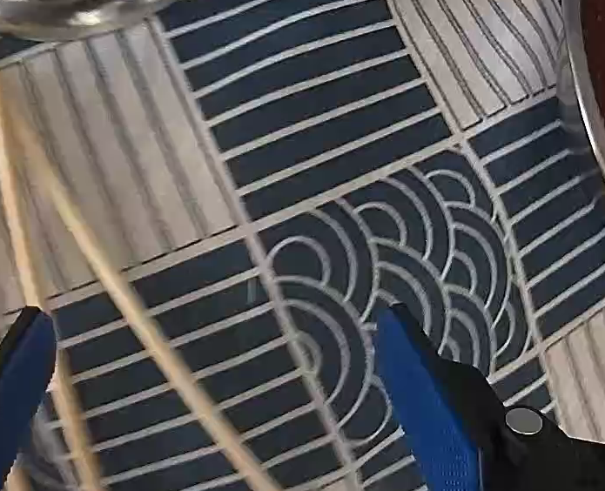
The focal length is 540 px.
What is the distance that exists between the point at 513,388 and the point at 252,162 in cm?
10.7

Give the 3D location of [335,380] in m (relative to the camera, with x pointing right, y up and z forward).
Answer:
(0.010, -0.038, 0.147)

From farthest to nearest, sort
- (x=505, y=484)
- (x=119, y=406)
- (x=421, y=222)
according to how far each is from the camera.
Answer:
(x=421, y=222) > (x=119, y=406) > (x=505, y=484)

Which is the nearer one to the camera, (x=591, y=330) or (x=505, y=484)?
(x=505, y=484)

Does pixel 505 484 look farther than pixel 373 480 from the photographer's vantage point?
No

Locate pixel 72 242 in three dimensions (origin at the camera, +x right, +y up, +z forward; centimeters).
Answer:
(-6.2, 0.0, 13.5)

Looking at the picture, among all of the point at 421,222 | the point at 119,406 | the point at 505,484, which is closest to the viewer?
the point at 505,484

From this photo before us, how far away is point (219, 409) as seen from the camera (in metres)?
0.140

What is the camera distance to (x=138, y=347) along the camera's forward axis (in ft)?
0.449

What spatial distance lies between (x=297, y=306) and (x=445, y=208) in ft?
0.174

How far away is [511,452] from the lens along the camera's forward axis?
0.077 metres

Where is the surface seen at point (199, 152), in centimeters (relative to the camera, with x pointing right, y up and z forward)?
(-2.8, 2.5, 14.4)

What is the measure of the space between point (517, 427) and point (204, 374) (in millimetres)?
85

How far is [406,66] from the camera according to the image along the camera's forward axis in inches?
6.26

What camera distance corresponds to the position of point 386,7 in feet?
0.523

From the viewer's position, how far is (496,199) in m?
0.161

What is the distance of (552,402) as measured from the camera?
0.160 m

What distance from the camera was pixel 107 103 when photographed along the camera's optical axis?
140mm

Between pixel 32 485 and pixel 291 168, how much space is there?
0.386ft

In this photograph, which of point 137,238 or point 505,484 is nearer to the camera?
point 505,484

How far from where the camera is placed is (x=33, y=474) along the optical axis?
0.420 feet

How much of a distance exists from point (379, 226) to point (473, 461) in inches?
3.38

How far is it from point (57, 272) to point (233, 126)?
64 mm
